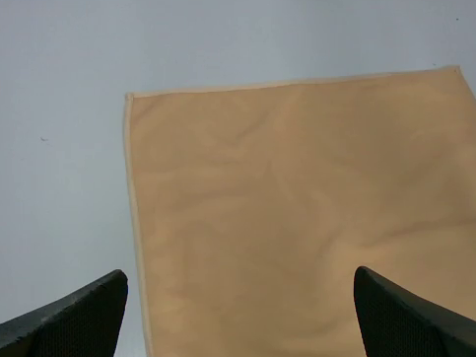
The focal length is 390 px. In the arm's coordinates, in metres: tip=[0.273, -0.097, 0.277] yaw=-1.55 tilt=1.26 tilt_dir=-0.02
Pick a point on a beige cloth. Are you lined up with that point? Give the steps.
Beige cloth: pixel (269, 189)
Going straight down, the gripper lands at: (212, 338)
Error right in the image ≈ 0.064 m
Error up in the image ≈ 0.169 m
Image right, in the arm's axes = (cos(yaw), sin(yaw)) = (cos(-1.55), sin(-1.55)) = (0.021, -1.000)
Image up, in the arm's axes = (-sin(yaw), cos(yaw)) = (1.000, 0.021)
Move = error right × image right + error up × image up = 0.064 × (0.021, -1.000) + 0.169 × (1.000, 0.021) = (0.170, -0.060) m
Goal = tip + move = (0.273, -0.097) + (0.170, -0.060) = (0.443, -0.157) m
Length of the move = √(0.170² + (-0.060)²) = 0.180 m
Lined up (within 0.02 m)? 0.180 ≥ 0.02, so no
